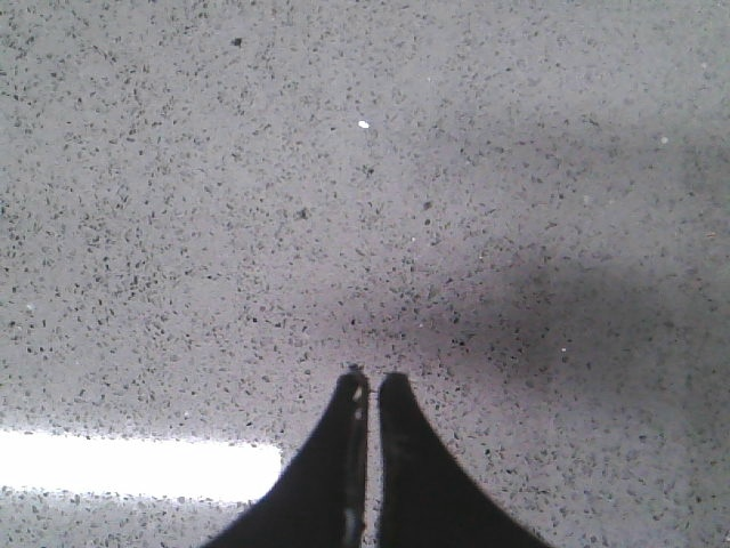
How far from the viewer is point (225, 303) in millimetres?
261

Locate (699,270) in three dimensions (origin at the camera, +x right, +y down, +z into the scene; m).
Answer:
(0.157, 0.004, 0.268)

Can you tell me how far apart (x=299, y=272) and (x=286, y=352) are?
38 mm

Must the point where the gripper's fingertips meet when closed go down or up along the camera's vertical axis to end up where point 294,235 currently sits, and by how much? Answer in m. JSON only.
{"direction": "up", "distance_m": 0.044}

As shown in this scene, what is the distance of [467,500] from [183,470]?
212 millimetres

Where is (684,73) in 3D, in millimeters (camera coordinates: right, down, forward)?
(158, -94, 282)

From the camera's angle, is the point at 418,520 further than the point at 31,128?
No

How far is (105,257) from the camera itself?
0.862 feet

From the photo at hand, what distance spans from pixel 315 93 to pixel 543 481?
211 mm

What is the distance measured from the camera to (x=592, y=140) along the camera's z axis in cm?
27.6

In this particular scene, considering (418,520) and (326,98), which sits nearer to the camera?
(418,520)

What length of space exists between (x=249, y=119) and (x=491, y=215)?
127 mm

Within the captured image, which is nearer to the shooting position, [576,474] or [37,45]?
[576,474]

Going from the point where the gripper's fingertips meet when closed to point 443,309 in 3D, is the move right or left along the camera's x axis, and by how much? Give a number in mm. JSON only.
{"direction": "right", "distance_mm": 34}

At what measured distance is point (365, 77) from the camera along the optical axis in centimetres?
27.8

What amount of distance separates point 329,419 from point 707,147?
26.4 centimetres

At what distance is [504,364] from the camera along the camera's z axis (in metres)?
0.260

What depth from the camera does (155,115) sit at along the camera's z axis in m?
0.273

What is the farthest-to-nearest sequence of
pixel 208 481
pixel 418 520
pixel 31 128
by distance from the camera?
1. pixel 31 128
2. pixel 208 481
3. pixel 418 520

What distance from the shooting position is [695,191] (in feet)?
0.898

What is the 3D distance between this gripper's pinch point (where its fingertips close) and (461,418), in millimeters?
151

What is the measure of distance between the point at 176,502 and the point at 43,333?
9.7cm

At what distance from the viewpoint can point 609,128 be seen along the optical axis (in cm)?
27.7

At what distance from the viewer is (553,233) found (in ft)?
0.883

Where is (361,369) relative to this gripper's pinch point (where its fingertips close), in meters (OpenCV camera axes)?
(-0.005, 0.018, 0.141)

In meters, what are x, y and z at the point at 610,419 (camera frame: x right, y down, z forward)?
(0.111, 0.072, 0.258)

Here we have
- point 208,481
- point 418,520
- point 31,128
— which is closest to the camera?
point 418,520
